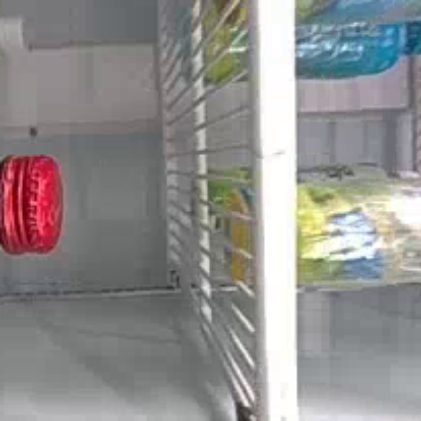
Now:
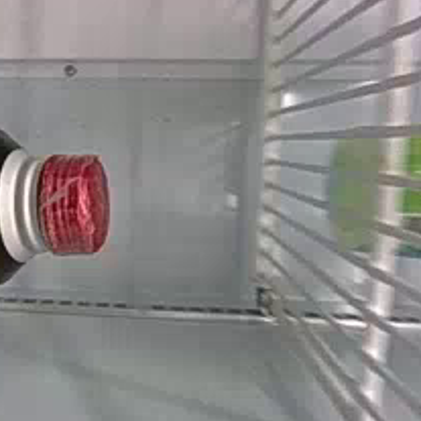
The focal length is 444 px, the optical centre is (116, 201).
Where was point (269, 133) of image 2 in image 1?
[169, 169]
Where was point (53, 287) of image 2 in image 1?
[31, 284]
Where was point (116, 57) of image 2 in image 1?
[66, 122]
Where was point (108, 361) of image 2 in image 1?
[71, 320]
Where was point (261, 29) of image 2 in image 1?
[160, 101]
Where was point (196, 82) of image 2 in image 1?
[120, 136]
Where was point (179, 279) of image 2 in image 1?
[119, 271]
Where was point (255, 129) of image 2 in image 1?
[161, 165]
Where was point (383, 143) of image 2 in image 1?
[198, 182]
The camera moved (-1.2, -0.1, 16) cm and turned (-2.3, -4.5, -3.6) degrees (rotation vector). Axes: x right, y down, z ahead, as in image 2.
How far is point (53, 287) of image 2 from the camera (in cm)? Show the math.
In image 1: (31, 284)
Lens distortion: small
Without the rotation = (31, 284) rotated by (2.3, 4.5, 3.6) degrees = (63, 260)
Parallax in y = 260 - 287 = -27 px
Pixels from centre = 260 - 201 = 59 px
Depth = (focal length * move down - pixels from centre * move ahead) / parallax = (444 * (-0.1) - 59 * 16) / (-27) = (-44.4 - 944) / (-27) = -988.4 / (-27) = 36.6 cm
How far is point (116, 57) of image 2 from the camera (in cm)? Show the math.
In image 1: (66, 122)
Lens distortion: small
Without the rotation = (66, 122) rotated by (2.3, 4.5, 3.6) degrees = (106, 102)
Parallax in y = 102 - 57 = 45 px
Pixels from centre = 102 - 201 = -99 px
Depth = (focal length * move down - pixels from centre * move ahead) / parallax = (444 * (-0.1) - (-99) * 16) / 45 = (-44.4 - (-1584)) / 45 = 1539.6 / 45 = 34.2 cm
